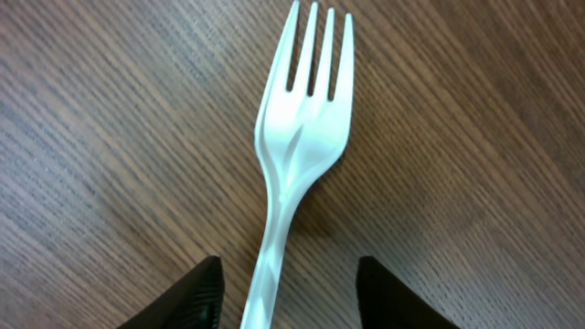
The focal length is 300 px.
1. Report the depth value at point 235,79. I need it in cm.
10.1 cm.
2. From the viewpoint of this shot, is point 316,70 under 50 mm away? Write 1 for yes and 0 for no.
0
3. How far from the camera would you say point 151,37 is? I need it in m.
0.096 m.
